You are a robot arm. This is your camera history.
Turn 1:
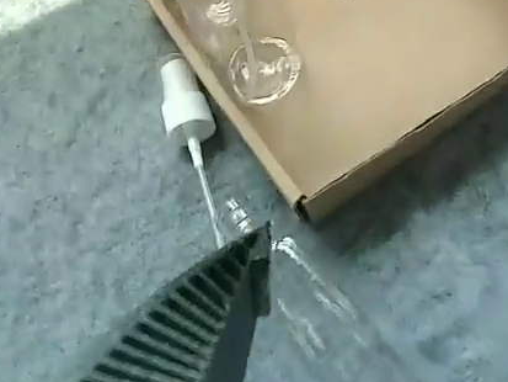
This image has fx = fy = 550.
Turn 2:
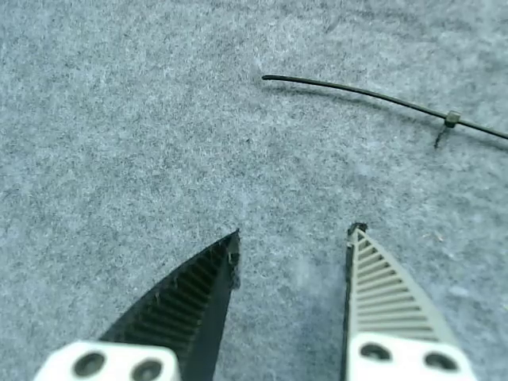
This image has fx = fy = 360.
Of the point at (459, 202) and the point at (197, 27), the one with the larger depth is the point at (197, 27).
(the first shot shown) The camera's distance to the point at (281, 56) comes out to 26 cm.
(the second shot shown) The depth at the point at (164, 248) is 17 cm.
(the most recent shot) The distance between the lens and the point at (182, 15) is 18 cm.
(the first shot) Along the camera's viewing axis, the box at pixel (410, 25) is 26 cm out.
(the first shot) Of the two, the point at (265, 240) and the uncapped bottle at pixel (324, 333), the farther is the uncapped bottle at pixel (324, 333).
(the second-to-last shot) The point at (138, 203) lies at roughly 27 cm from the camera.
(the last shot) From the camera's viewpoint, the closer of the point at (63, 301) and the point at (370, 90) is the point at (370, 90).
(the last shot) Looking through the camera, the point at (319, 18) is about 16 cm away.
